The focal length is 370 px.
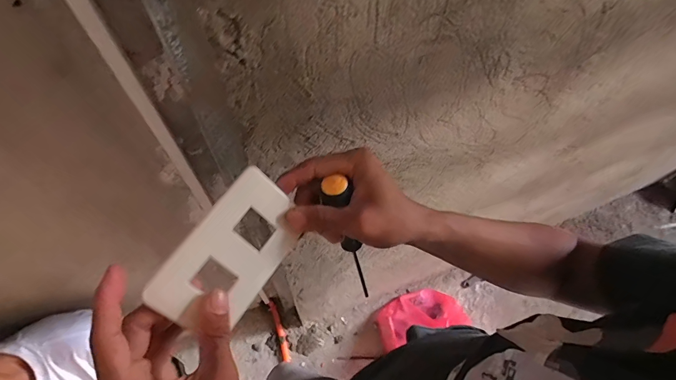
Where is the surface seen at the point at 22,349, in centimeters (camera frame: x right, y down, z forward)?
(-56.8, 28.6, 66.2)

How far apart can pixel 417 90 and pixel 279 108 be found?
5.81 inches

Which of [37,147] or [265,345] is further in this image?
[265,345]

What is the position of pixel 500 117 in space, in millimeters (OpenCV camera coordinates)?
(220, -99, 499)

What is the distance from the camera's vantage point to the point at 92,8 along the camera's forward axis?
12.35 inches

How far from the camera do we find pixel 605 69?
1.583 feet

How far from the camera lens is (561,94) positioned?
1.640 feet

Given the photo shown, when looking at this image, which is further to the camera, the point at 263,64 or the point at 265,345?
the point at 265,345

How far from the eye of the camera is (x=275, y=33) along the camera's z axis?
26.6 centimetres

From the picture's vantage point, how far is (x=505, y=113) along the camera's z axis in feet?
1.623

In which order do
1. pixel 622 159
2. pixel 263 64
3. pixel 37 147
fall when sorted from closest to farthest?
pixel 263 64
pixel 37 147
pixel 622 159

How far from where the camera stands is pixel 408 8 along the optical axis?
28.9 centimetres

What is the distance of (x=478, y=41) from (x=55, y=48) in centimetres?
39.7

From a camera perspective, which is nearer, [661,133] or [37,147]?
[37,147]

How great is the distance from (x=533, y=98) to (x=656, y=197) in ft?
5.163

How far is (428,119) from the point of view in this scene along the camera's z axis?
0.444 m

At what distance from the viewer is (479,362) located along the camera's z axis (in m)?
0.329

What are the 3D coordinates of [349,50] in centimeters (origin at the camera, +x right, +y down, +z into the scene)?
(1.0, -11.5, 30.5)

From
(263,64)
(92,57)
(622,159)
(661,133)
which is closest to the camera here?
(263,64)

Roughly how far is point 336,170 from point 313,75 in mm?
87

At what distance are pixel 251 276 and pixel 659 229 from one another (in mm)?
1864

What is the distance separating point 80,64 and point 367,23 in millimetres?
286

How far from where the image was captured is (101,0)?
32.4cm
